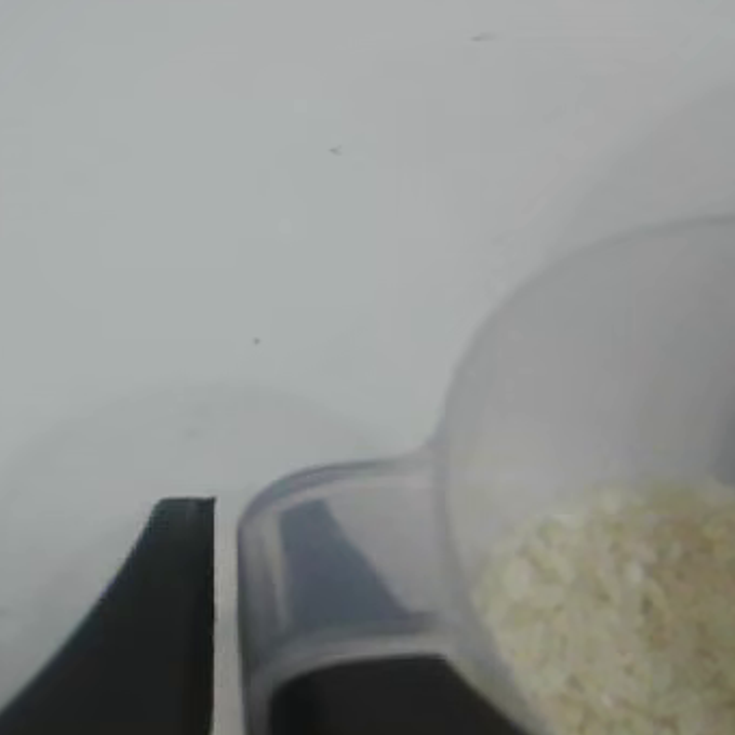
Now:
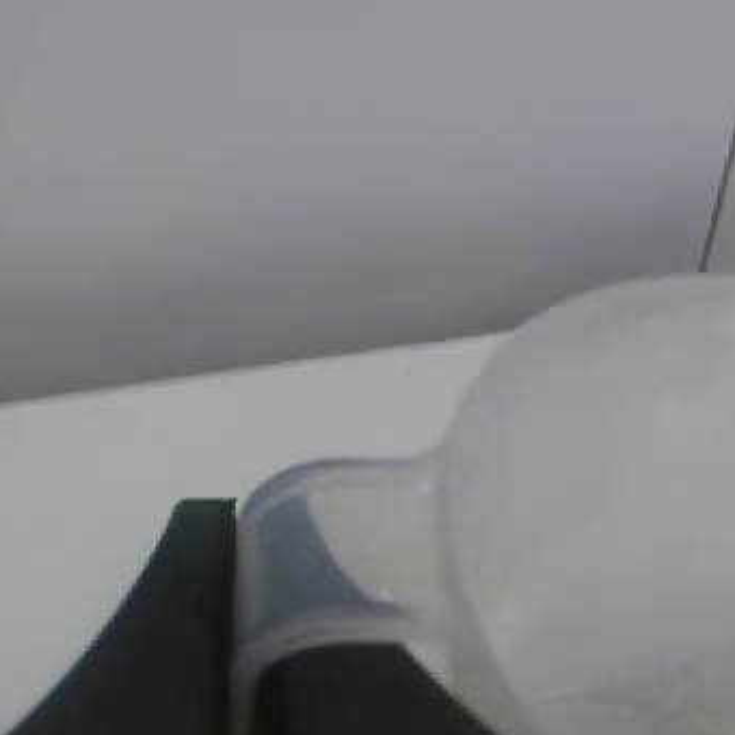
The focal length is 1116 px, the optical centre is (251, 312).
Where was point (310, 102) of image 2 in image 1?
out of view
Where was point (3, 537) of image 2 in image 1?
[24, 107]
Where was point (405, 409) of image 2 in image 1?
out of view
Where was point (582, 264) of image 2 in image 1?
out of view
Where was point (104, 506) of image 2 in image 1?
[145, 66]
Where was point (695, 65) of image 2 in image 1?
out of view
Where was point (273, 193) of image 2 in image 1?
out of view
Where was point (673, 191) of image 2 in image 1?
out of view
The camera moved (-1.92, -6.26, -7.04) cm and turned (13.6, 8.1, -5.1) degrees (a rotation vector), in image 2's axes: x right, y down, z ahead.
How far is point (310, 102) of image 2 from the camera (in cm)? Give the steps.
Same point in image 1: out of view, so can't triangulate
Estimated depth: about 50.1 cm
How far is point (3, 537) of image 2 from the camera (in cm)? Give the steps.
Same point in image 1: (24, 107)
Lens distortion: small
With the camera's turn undone = (24, 107) rotated by (-13.6, -8.1, 5.1) degrees = (-133, 345)
Shift in y = 345 - 537 = -192 px
Pixels from centre = 345 - 312 = 33 px
Depth = (focal length * move down - pixels from centre * move ahead) / shift = (1116 * (-6.26) - 33 * (-7.04)) / (-192) = (-6986.16 - (-232.32)) / (-192) = -6753.84 / (-192) = 35.2 cm
